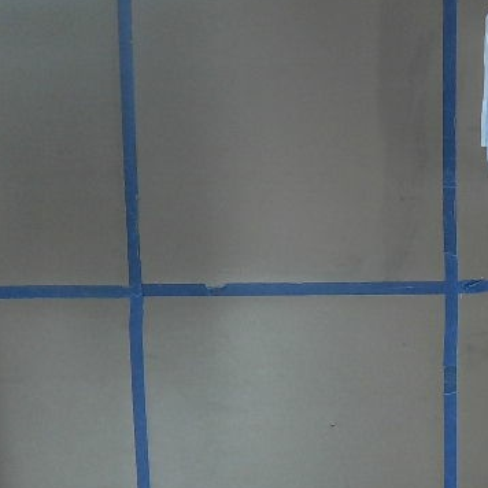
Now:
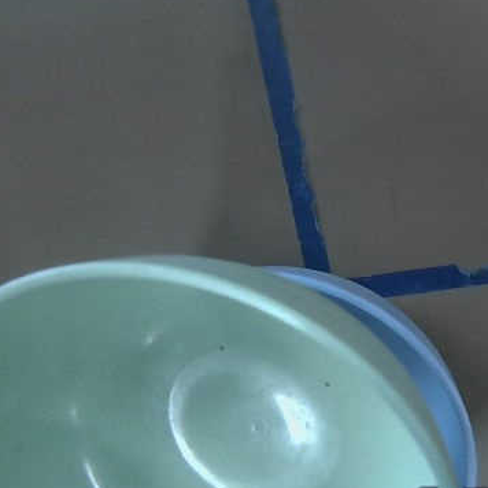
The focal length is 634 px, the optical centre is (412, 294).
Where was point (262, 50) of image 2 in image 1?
[130, 174]
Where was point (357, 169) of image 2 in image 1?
[166, 233]
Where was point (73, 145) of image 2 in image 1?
[27, 201]
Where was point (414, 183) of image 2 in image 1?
[192, 244]
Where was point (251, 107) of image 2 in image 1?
[120, 198]
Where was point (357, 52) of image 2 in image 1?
[174, 182]
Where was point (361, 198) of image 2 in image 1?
[166, 247]
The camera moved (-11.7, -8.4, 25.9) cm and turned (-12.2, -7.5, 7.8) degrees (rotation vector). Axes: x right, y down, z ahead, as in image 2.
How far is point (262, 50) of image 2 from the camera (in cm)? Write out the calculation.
Same point in image 1: (130, 174)
Lens distortion: small
Without the rotation = (130, 174) rotated by (12.2, 7.5, -7.8) degrees = (189, 72)
Parallax in x = 189 - 262 = -73 px
Pixels from centre = 189 - 412 = -223 px
Depth = (focal length × move right - pixels from centre × move ahead) / parallax = (634 × (-11.7) - (-223) × 25.9) / (-73) = (-7417.8 - (-5775.7)) / (-73) = -1642.1 / (-73) = 22.5 cm
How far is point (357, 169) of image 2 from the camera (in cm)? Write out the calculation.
Same point in image 1: (166, 233)
Lens distortion: small
Without the rotation = (166, 233) rotated by (12.2, 7.5, -7.8) degrees = (235, 127)
Parallax in x = 235 - 357 = -122 px
Pixels from centre = 235 - 412 = -177 px
Depth = (focal length × move right - pixels from centre × move ahead) / parallax = (634 × (-11.7) - (-177) × 25.9) / (-122) = (-7417.8 - (-4584.3)) / (-122) = -2833.5 / (-122) = 23.2 cm
